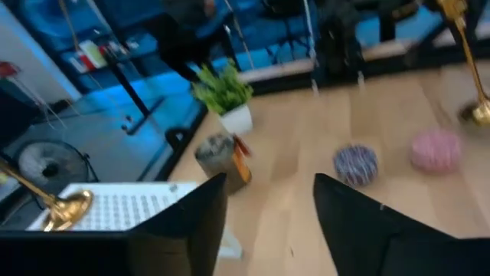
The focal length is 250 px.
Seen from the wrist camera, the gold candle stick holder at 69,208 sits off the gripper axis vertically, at 5.0 inches down.
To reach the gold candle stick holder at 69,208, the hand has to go left.
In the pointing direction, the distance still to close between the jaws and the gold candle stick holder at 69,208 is 6.3 inches.
